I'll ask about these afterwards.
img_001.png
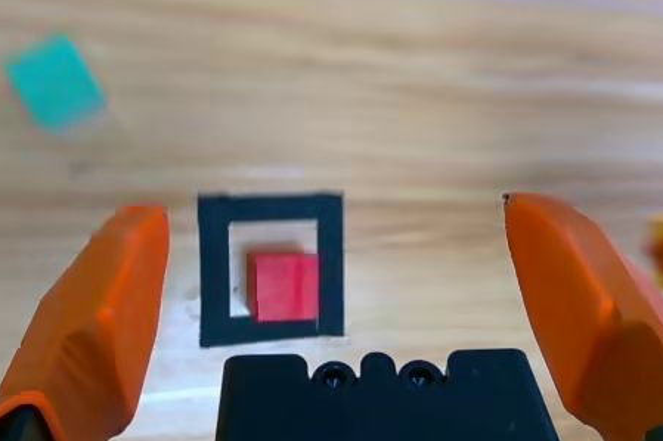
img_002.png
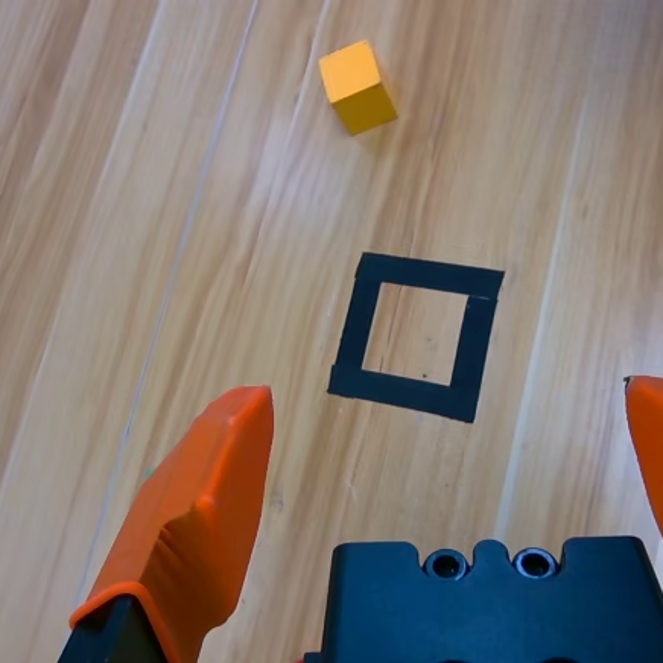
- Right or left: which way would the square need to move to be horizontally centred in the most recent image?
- Left
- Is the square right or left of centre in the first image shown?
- Left
